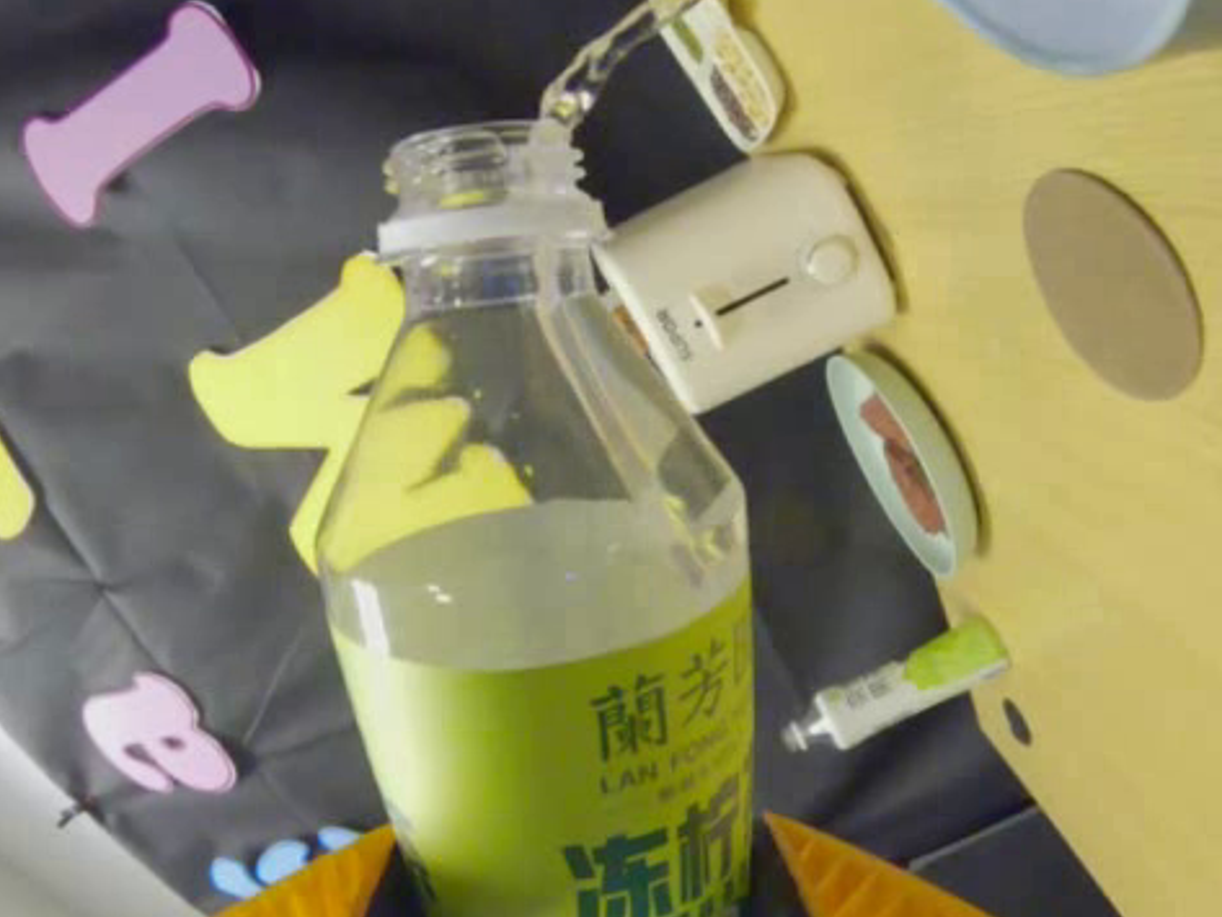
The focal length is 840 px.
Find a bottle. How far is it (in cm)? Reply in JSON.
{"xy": [536, 510], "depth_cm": 9.7}
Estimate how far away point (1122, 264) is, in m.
0.288
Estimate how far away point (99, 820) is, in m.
1.070
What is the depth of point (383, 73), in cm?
68.7
